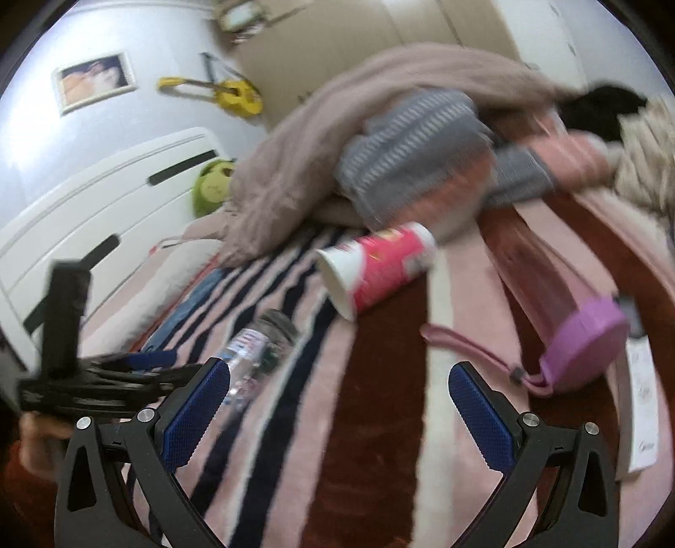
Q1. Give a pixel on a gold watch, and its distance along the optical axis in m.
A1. Not found.

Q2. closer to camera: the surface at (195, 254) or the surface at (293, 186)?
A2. surface at (293, 186)

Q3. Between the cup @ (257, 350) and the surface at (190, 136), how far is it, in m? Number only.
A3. 1.447

